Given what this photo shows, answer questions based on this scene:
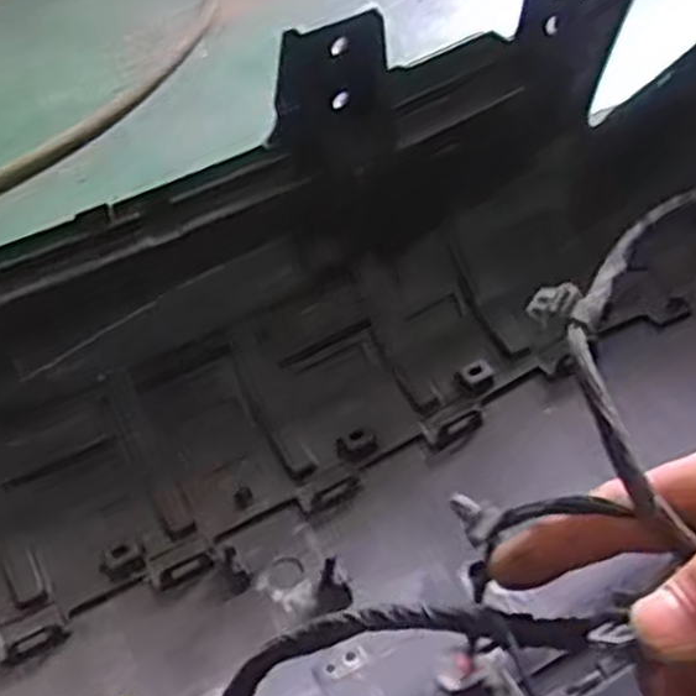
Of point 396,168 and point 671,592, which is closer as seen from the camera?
point 671,592

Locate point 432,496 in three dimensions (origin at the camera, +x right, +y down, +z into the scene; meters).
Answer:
(0.062, 0.109, 0.726)

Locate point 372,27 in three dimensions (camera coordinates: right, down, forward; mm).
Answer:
(17, -223, 666)

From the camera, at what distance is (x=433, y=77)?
732 mm

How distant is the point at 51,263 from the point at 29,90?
0.578 m

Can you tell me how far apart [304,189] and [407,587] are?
0.303m

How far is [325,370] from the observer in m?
0.768

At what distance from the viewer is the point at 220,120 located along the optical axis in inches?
41.96

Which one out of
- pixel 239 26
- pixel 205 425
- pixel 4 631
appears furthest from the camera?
pixel 239 26

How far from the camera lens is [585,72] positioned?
79.5cm

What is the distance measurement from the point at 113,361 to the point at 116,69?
1.889 ft

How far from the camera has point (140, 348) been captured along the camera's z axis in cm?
71.8

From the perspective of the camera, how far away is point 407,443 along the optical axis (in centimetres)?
75.4

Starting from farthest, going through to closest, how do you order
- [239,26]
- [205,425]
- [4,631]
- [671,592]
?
[239,26] > [205,425] > [4,631] > [671,592]

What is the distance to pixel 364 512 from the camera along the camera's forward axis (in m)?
0.720

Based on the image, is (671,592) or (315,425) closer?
(671,592)

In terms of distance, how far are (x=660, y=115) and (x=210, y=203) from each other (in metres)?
0.369

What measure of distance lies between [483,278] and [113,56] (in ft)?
2.112

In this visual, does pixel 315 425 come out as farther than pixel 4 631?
Yes

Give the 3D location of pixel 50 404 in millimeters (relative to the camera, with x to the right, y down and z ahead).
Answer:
(-217, 41, 700)

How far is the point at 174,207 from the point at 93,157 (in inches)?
15.46

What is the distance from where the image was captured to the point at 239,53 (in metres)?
1.145

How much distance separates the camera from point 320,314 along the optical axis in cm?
76.8
